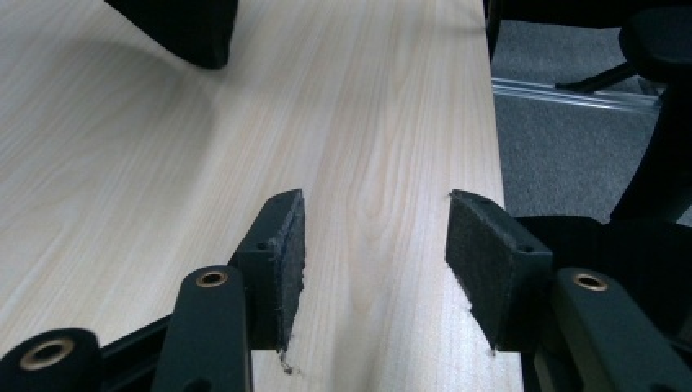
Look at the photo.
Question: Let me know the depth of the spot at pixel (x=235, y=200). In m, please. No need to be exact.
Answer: 0.20 m

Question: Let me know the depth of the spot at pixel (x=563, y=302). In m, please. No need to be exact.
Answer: 0.06 m

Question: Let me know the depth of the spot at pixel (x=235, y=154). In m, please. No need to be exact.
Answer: 0.22 m

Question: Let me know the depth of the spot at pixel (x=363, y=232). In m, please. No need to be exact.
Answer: 0.19 m

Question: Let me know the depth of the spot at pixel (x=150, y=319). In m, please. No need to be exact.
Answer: 0.16 m

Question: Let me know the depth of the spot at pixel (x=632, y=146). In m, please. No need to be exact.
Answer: 1.18 m

